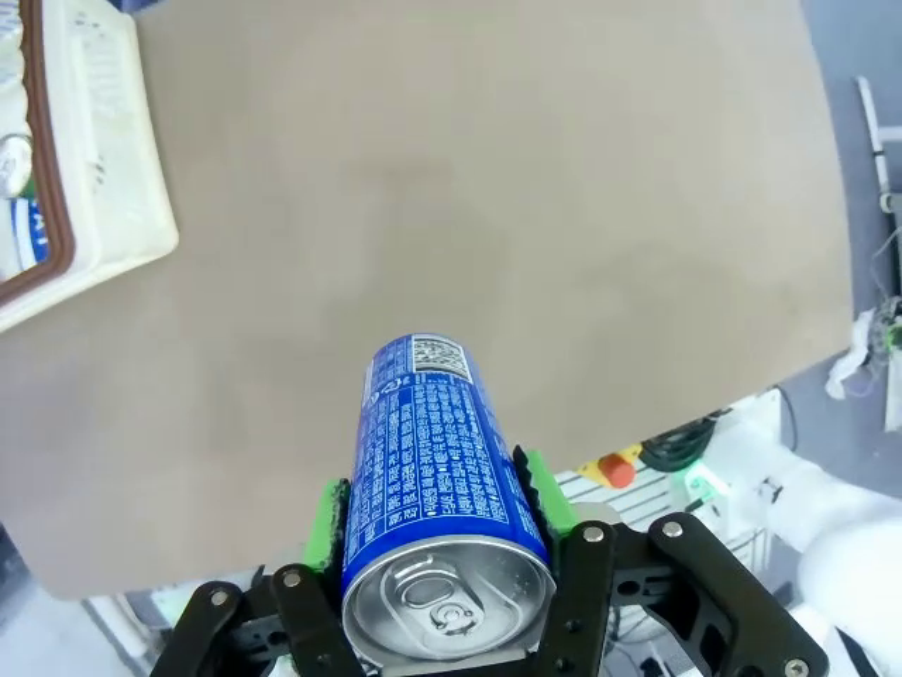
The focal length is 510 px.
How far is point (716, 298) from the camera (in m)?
0.532
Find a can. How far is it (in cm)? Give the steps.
Location: (430, 466)
Edges: (348, 508), (522, 486)
Span in the image = sqrt((522 - 348)^2 + (508 - 486)^2) = 175 px
Actual span: about 4.4 cm
Distance = focal length * actual span / span in the image = 510 * 4.4 / 175 = 12.8 cm
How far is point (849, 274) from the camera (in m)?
0.563
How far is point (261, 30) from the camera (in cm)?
39.1
